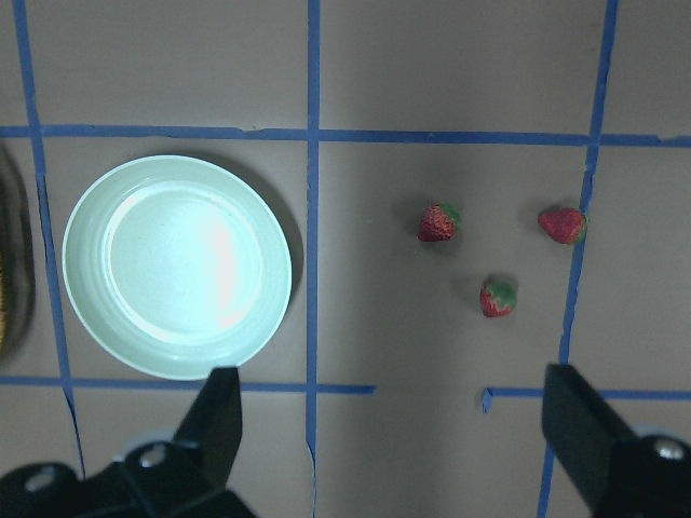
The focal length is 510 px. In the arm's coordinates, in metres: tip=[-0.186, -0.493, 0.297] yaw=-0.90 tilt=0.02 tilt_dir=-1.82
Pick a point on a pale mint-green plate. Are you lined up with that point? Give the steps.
Pale mint-green plate: at (176, 258)
Spot straight below the gripper: (370, 227)
Gap right in the image ≈ -0.175 m
Gap up in the image ≈ -0.024 m
Image right, in the arm's axes = (cos(yaw), sin(yaw)) = (cos(-0.90), sin(-0.90)) = (0.622, -0.783)
Image up, in the arm's axes = (-sin(yaw), cos(yaw)) = (0.783, 0.622)
Move = gap right × image right + gap up × image up = -0.175 × (0.622, -0.783) + (-0.024) × (0.783, 0.622) = (-0.128, 0.122) m
New position = tip + move = (-0.186, -0.493) + (-0.128, 0.122) = (-0.314, -0.371) m
Length of the move = √((-0.128)² + 0.122²) = 0.177 m
Lined up (within 0.02 m)? 0.177 ≥ 0.02, so no
